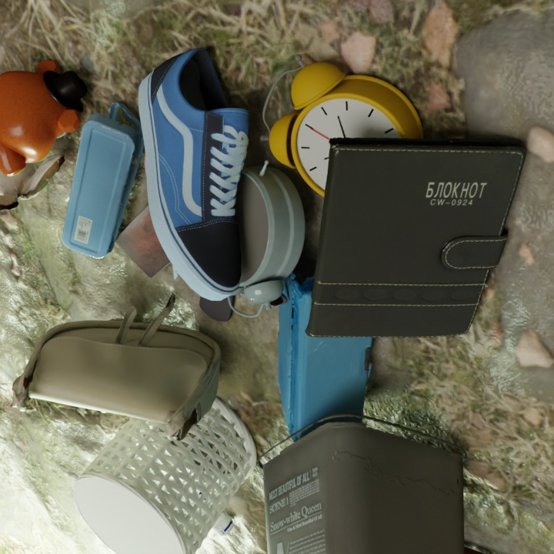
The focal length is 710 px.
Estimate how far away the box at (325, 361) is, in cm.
79.6
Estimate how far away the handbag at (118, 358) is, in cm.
85.2
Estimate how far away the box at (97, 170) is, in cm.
83.5
